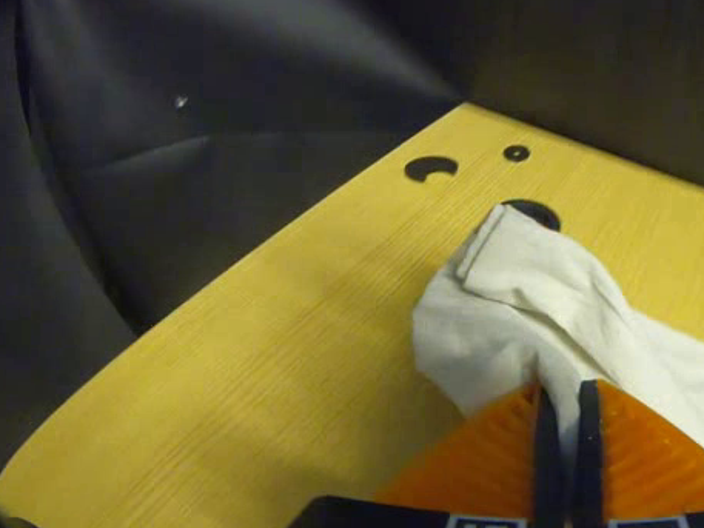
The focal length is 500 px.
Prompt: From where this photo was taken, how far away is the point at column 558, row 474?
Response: about 9.3 cm

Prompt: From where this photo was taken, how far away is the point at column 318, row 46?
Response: about 46.3 cm

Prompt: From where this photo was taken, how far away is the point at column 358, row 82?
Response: about 48.9 cm

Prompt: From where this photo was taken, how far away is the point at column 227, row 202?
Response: about 60.2 cm

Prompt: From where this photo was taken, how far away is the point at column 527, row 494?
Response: about 8.7 cm

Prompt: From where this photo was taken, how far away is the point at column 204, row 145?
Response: about 56.3 cm

